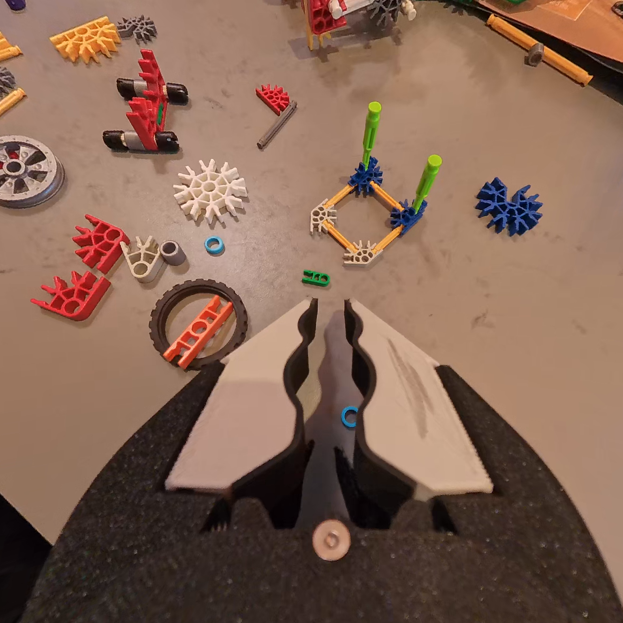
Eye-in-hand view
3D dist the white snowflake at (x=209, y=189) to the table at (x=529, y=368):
19.8 cm
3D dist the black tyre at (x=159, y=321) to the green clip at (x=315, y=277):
7.9 cm
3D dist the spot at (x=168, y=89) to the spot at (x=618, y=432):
30.8 cm
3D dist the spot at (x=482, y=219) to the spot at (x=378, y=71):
12.8 cm
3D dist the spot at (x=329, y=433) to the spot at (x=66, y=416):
11.7 cm
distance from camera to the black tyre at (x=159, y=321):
15.5 cm
